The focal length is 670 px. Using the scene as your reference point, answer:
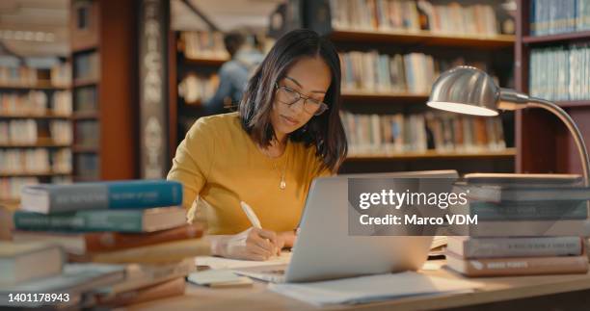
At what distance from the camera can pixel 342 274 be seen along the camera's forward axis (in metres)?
1.27

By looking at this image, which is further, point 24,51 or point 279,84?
point 24,51

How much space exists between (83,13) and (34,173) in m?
2.78

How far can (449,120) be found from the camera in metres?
4.32

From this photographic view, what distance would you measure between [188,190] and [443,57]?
3021mm

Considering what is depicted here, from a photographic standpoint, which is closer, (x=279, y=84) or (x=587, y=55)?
(x=279, y=84)

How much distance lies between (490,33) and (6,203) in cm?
373

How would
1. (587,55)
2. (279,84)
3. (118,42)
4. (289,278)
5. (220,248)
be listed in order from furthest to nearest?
(118,42)
(587,55)
(279,84)
(220,248)
(289,278)

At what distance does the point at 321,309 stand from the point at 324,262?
18cm

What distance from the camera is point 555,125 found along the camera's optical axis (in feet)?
10.1

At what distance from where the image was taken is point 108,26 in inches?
211

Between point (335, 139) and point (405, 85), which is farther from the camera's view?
point (405, 85)

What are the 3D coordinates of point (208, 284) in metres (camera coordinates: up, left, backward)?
(-0.24, 0.16, -1.26)

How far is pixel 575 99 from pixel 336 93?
1.42 metres

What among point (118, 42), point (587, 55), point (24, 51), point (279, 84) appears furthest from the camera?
point (24, 51)

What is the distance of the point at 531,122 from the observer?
305cm

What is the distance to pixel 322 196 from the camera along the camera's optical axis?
3.91ft

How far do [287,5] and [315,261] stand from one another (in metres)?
3.31

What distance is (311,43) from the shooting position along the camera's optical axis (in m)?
1.90

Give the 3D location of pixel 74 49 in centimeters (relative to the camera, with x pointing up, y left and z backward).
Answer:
(88, 182, -556)

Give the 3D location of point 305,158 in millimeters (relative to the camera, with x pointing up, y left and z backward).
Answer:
(-9, -32, -2115)

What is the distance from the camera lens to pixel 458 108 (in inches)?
64.1

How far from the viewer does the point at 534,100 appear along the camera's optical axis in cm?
160
